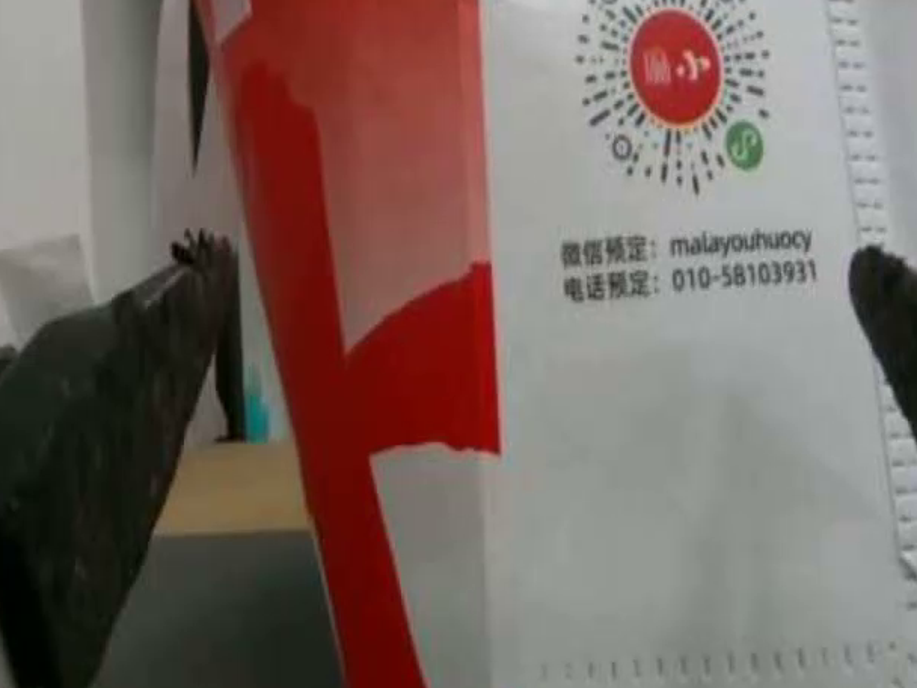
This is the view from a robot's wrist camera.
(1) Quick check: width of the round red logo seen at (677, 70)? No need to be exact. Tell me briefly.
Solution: Probably around 0.02 m.
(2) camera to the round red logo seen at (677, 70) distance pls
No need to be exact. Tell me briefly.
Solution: Close to 0.18 m.
